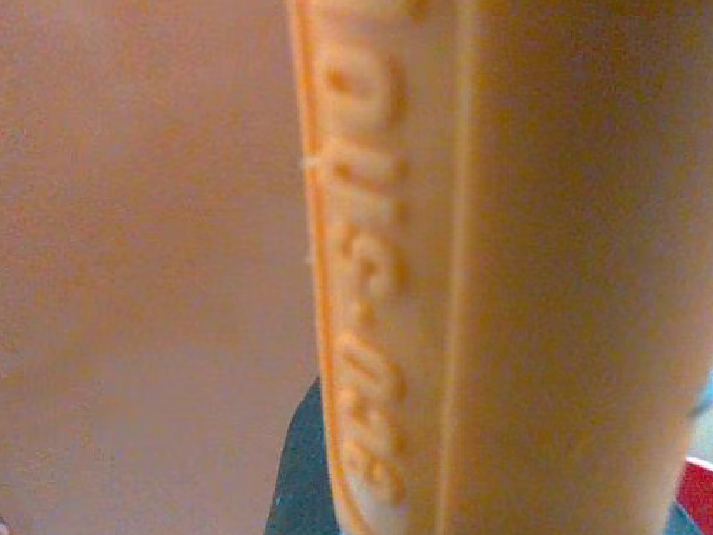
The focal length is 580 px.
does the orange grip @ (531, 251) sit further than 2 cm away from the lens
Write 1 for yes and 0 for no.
1
